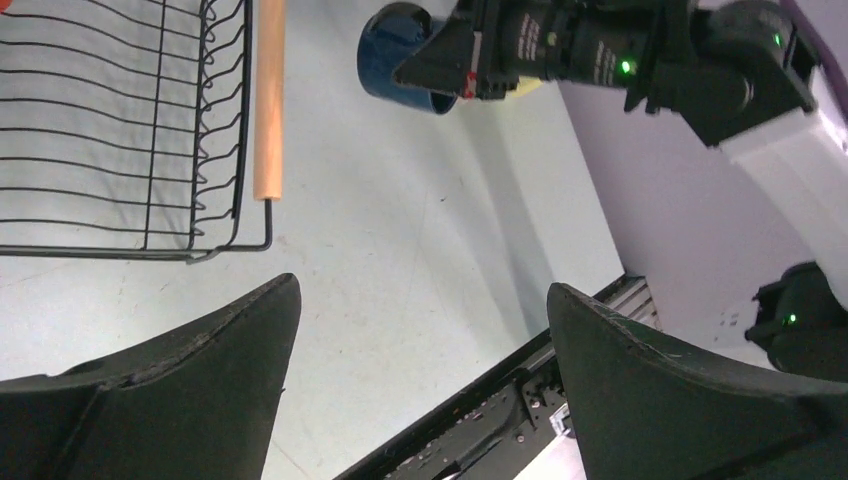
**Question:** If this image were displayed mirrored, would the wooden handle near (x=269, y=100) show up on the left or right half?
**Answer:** right

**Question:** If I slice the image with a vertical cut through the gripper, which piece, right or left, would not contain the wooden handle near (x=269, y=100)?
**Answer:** right

